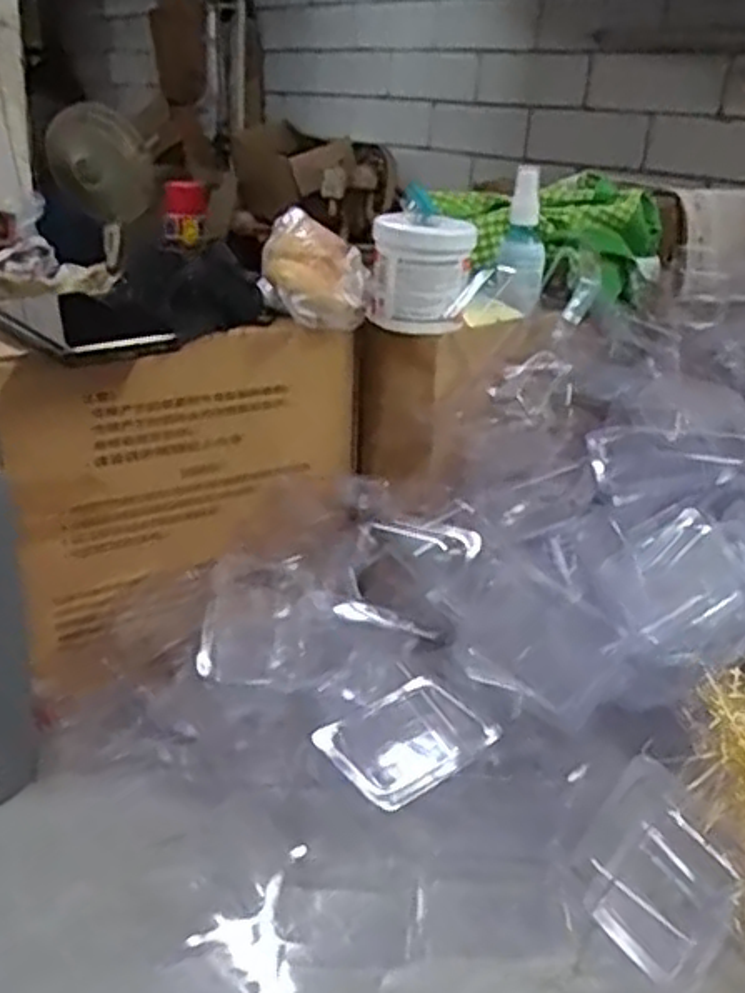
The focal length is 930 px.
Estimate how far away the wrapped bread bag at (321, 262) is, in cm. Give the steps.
Edges: (301, 208), (301, 324)
True size ≈ 8.6 cm
Size in pixels = 324 − 208 = 116 px
Depth = focal length × true size ÷ size in pixels = 930 × 8.6 ÷ 116 = 68.9 cm
